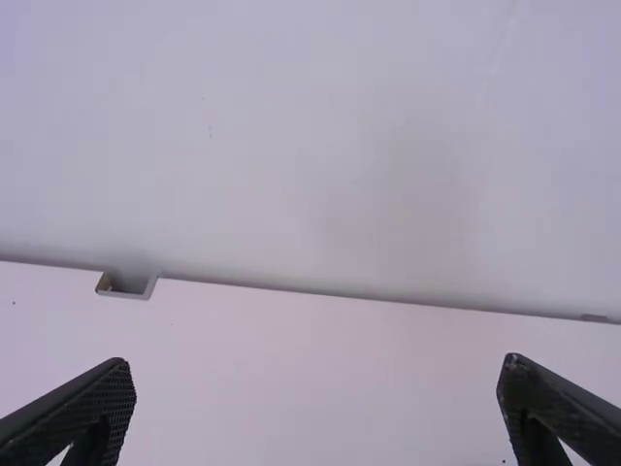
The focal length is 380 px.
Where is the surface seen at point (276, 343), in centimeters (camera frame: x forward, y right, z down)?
(41.6, -3.9, 11.5)

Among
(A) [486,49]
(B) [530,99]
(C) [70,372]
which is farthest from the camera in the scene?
(C) [70,372]

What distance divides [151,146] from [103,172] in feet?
0.224

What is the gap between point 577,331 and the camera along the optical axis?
17.84 inches

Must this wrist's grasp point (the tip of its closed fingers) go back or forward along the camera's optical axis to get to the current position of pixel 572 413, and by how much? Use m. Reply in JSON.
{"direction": "back", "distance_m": 0.027}

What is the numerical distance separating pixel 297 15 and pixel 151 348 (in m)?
0.344

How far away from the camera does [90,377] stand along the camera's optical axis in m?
0.080

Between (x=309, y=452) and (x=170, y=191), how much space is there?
283mm

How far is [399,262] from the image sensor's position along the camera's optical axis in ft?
1.425

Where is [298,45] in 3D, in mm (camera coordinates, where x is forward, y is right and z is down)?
(264, -9, -134)

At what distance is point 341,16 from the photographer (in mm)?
249

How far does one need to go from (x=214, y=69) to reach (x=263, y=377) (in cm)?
29.0

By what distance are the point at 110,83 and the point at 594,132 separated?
382mm

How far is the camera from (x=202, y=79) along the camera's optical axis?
0.289 meters

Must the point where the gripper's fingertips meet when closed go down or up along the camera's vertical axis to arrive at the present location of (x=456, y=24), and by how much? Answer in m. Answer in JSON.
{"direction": "up", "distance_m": 0.174}

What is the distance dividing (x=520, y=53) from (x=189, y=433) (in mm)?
409

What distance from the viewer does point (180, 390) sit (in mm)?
374

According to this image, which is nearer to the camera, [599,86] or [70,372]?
[599,86]

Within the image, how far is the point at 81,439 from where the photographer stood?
81 millimetres

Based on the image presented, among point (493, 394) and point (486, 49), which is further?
point (493, 394)

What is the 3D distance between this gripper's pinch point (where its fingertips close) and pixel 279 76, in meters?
0.245

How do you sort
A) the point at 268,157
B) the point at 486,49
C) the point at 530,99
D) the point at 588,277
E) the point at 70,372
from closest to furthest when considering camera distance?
1. the point at 486,49
2. the point at 530,99
3. the point at 268,157
4. the point at 70,372
5. the point at 588,277

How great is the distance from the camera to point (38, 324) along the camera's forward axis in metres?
0.407

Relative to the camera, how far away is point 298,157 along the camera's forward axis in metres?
0.337

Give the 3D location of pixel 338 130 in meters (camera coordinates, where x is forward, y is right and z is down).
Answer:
(0.313, 0.022, -0.088)

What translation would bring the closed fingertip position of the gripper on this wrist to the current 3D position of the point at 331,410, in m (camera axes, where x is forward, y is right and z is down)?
(0.278, 0.019, 0.135)

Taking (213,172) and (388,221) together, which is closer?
(213,172)
